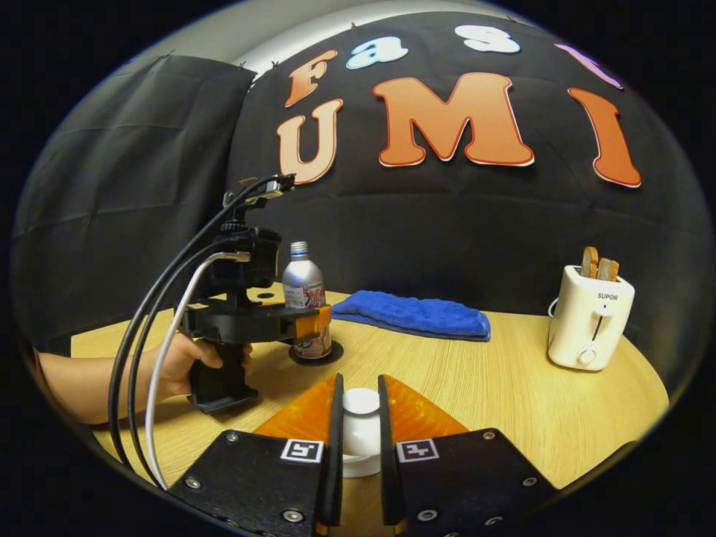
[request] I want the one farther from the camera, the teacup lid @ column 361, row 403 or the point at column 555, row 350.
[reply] The point at column 555, row 350.
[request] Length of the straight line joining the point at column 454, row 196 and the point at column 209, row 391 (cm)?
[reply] Around 62 cm, point to point.
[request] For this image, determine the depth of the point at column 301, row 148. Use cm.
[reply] Roughly 71 cm from the viewpoint.
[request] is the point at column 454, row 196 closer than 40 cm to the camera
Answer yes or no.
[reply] No.
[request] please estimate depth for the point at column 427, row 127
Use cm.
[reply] I'd say 49 cm.
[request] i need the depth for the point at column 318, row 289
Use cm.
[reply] The camera is 34 cm from the point at column 318, row 289.
